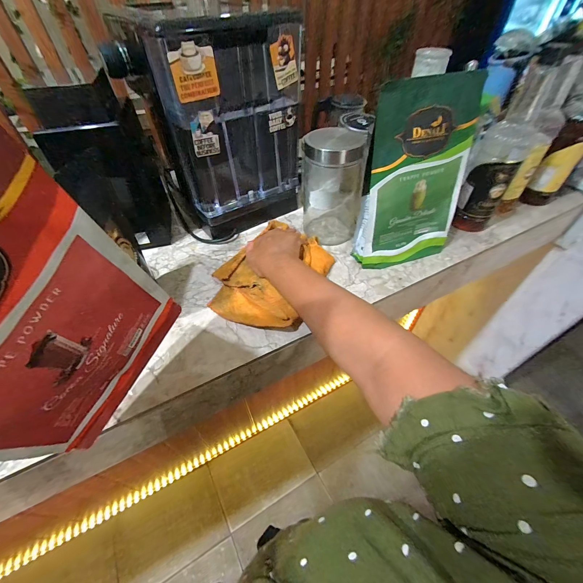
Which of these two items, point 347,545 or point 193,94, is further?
point 193,94

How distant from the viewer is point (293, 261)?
41.1cm

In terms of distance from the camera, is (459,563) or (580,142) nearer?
(459,563)

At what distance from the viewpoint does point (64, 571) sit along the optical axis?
3.652ft

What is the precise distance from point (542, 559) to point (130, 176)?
0.642 m

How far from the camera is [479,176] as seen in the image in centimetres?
50.9

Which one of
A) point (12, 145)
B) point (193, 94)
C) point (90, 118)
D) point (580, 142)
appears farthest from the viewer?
point (580, 142)

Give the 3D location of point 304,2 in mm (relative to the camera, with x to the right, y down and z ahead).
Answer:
(24, -555, 546)

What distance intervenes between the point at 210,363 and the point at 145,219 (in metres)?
0.318

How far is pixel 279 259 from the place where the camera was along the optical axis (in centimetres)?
42.4

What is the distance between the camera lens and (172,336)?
413 mm

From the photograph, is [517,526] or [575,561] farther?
[517,526]

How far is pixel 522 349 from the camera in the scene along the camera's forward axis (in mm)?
923

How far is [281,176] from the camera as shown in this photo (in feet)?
1.907

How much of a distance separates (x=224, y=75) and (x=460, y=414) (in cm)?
52.6

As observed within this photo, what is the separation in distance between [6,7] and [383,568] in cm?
74.5

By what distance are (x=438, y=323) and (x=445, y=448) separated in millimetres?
1089

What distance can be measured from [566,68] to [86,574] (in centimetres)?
203.4

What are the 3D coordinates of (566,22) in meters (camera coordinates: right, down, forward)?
(0.859, -0.841, 0.889)

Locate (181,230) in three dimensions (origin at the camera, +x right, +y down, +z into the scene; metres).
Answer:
(-0.227, -0.126, 0.588)

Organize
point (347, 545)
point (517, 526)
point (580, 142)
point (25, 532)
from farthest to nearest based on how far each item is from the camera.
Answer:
1. point (25, 532)
2. point (580, 142)
3. point (347, 545)
4. point (517, 526)

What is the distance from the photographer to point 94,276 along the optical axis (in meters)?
0.203

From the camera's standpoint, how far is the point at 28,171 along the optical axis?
0.468 feet
